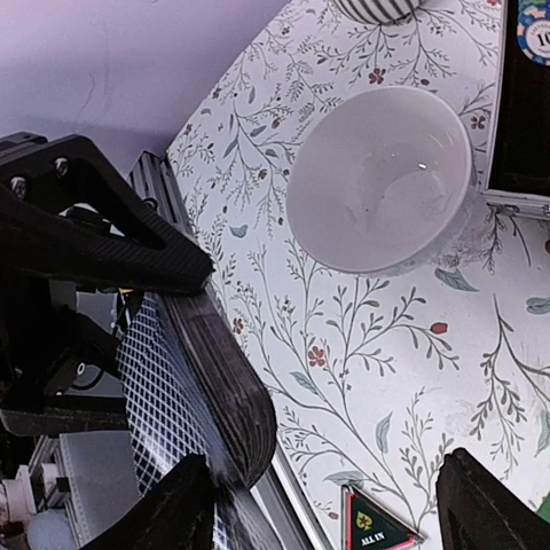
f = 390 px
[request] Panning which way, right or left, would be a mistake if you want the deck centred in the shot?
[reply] Right.
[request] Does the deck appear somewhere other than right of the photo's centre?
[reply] Yes.
